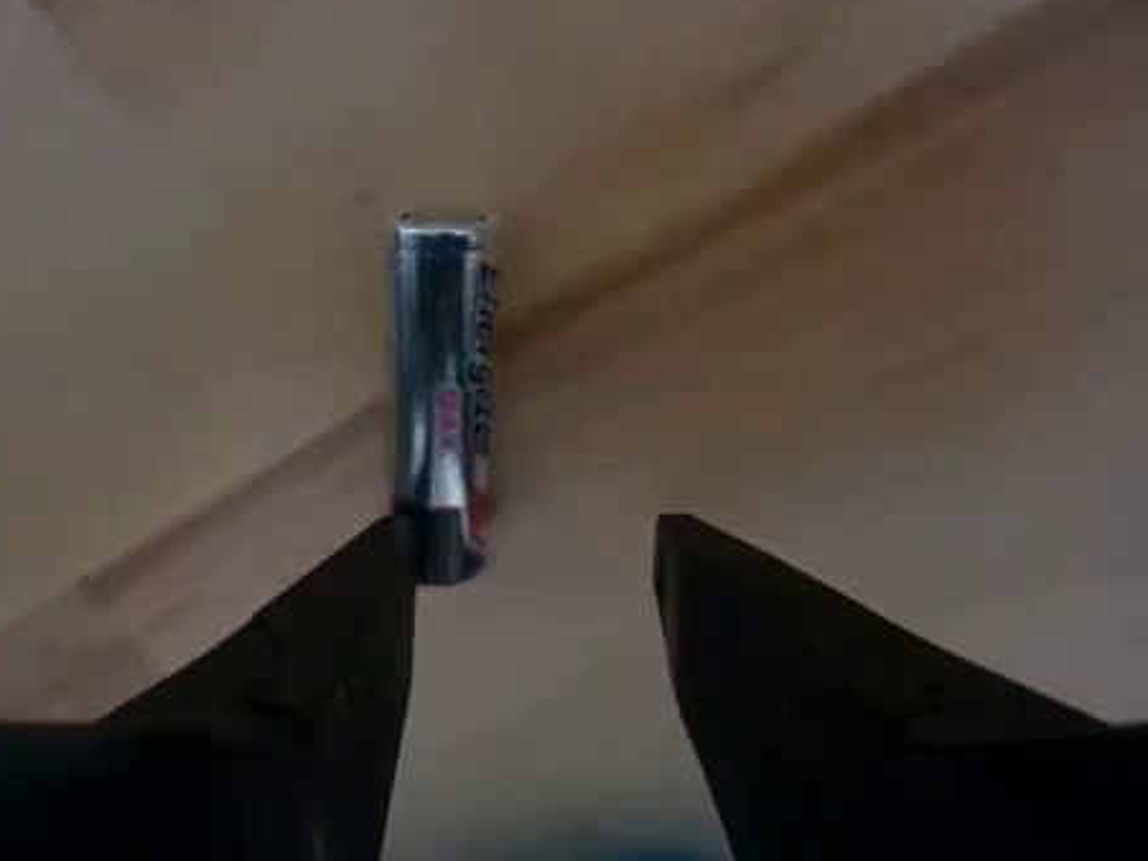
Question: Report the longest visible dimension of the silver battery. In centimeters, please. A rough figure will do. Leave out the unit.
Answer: 5

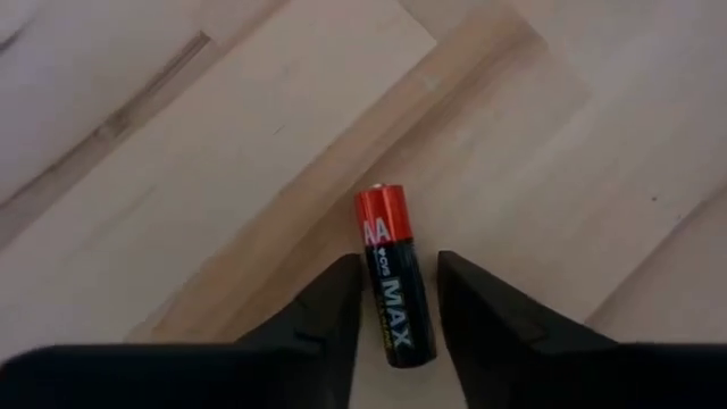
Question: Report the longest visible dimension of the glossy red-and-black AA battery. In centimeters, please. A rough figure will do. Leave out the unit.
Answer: 5

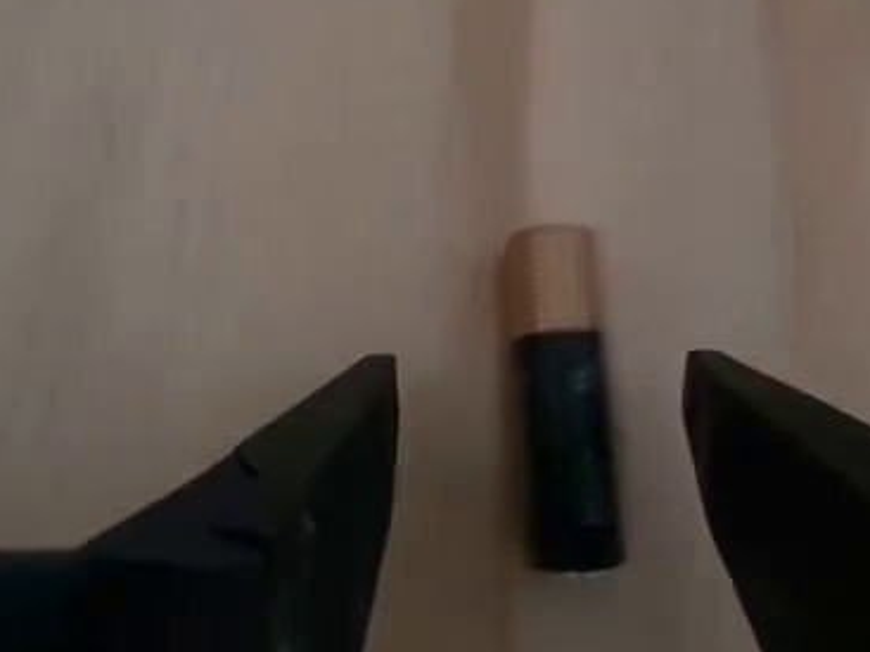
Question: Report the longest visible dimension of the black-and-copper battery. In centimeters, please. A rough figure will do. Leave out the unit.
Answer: 5

